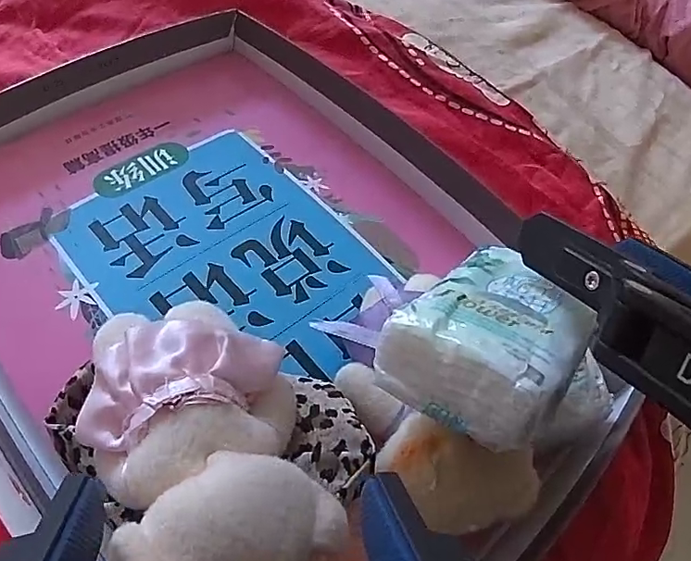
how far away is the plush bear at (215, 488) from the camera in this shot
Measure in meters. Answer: 0.126 meters
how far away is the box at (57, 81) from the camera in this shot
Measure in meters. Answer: 0.258 meters
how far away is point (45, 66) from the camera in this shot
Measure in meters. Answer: 0.296 meters
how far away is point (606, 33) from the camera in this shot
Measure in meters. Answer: 0.523 meters
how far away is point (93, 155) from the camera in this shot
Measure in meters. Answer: 0.260 meters
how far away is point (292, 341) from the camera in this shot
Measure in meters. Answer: 0.227 meters
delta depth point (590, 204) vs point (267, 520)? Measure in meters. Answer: 0.193 meters
